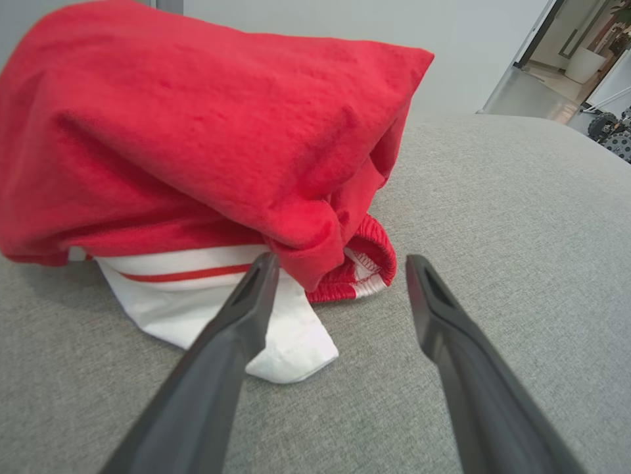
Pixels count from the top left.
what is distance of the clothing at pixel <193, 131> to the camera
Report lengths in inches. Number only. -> 4
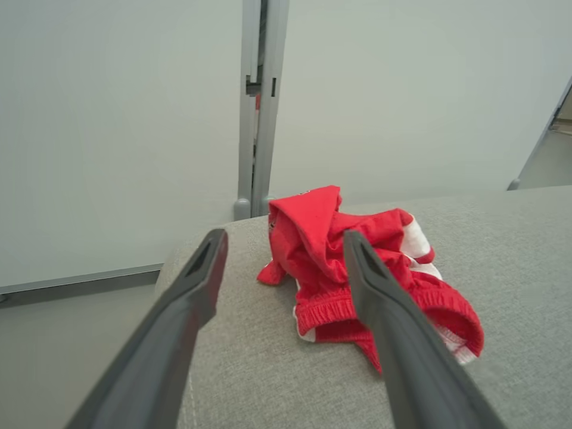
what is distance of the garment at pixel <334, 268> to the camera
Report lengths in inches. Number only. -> 8
